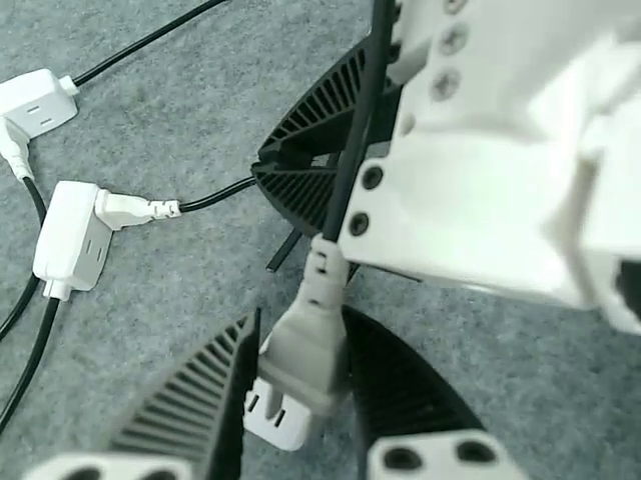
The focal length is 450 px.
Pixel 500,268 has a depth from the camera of 7 cm.
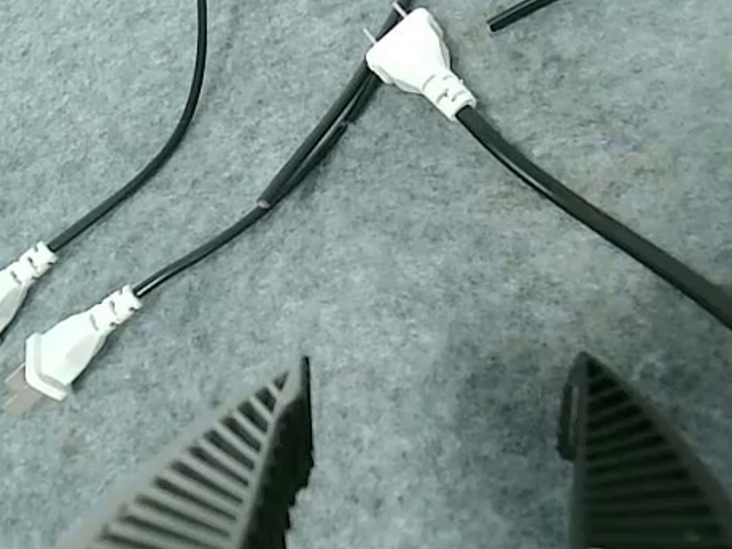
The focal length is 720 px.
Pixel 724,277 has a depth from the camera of 16 cm.
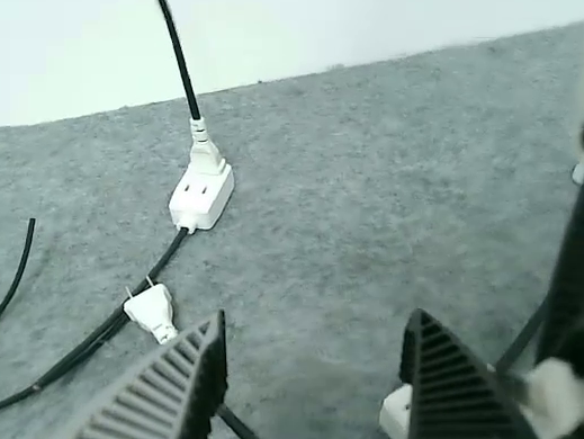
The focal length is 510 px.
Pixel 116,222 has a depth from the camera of 33 cm.
